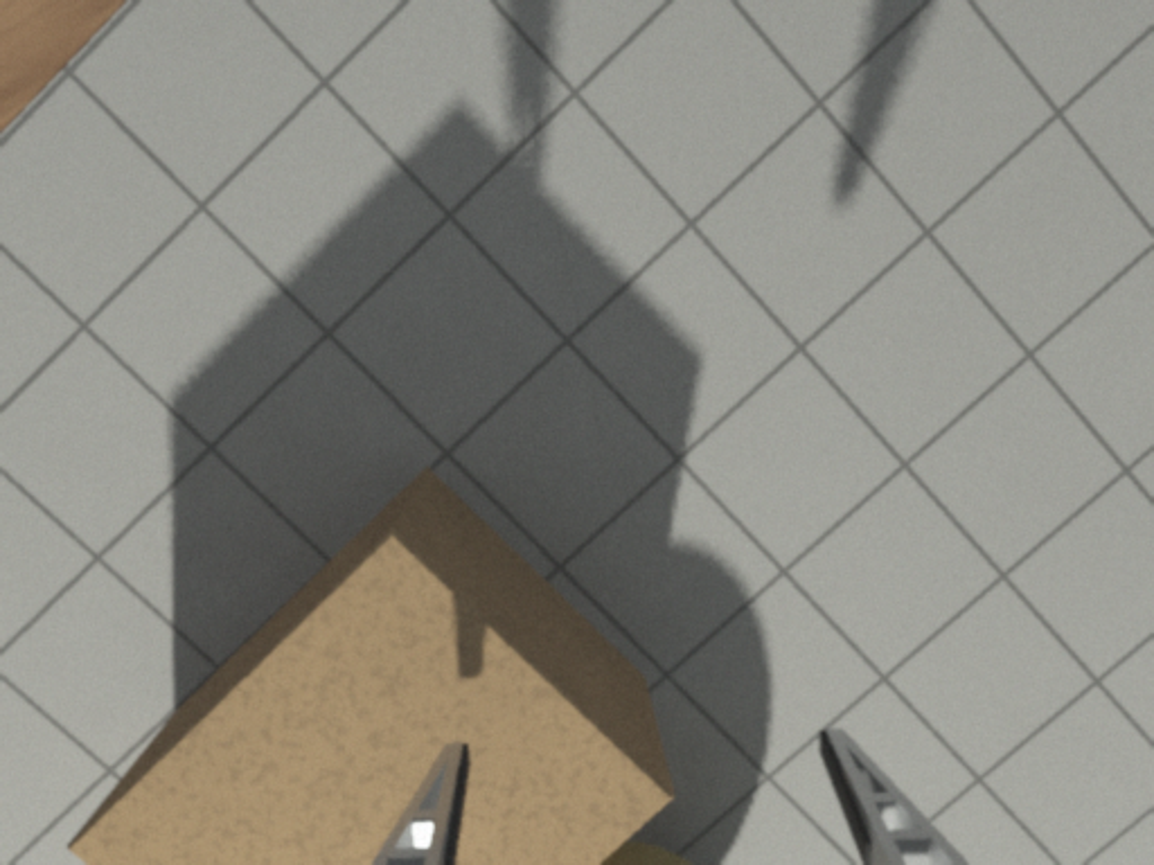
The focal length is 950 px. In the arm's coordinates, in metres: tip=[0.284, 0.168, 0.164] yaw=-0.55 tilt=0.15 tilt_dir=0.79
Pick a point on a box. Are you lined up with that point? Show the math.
Box: pixel (391, 706)
Going straight down, the gripper lands at: (615, 613)
Gap right in the image ~ -0.049 m
Gap up in the image ~ 0.006 m (as if seen from straight overhead; perspective puts the point's pixel below the landing spot)
Image right, in the arm's axes = (cos(yaw), sin(yaw)) = (cos(-0.55), sin(-0.55)) = (0.853, -0.523)
Image up, in the arm's axes = (-sin(yaw), cos(yaw)) = (0.523, 0.853)
Move = gap right * image right + gap up * image up = -0.049 * (0.853, -0.523) + 0.006 * (0.523, 0.853) = (-0.039, 0.031) m
Goal = tip + move = (0.284, 0.168) + (-0.039, 0.031) = (0.245, 0.199) m
Distance to move = sqrt((-0.039)**2 + 0.031**2) = 0.050 m
Lined up (within 0.02 m)? 0.050 >= 0.02, so no
